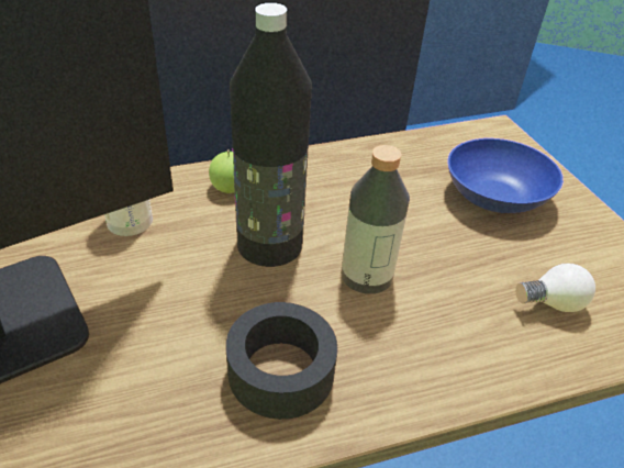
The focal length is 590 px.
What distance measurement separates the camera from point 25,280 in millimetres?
694

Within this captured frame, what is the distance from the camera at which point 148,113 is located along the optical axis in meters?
0.604

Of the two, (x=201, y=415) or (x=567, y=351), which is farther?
(x=567, y=351)

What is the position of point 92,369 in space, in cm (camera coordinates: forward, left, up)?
(61.6, 23.7, -14.6)

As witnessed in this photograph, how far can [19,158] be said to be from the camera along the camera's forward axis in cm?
55.0

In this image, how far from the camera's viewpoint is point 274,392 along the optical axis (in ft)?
1.824

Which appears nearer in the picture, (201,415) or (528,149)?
(201,415)

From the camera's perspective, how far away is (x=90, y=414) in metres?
0.577

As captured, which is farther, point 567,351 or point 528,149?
point 528,149

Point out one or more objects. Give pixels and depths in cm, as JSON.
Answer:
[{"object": "bulb", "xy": [559, 289], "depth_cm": 68.7}, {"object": "bottle", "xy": [270, 143], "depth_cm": 62.5}]

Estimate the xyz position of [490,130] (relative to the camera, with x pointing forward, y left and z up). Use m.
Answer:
(1.023, -0.302, 0.177)

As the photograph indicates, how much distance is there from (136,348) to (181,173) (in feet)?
1.095

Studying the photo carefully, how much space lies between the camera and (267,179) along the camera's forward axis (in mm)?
657

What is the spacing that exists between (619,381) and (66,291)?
629 mm

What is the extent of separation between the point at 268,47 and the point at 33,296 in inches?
15.66

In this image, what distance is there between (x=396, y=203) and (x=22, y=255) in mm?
481

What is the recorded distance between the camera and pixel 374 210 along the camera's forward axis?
63.8cm

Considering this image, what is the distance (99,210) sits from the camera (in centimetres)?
63.8
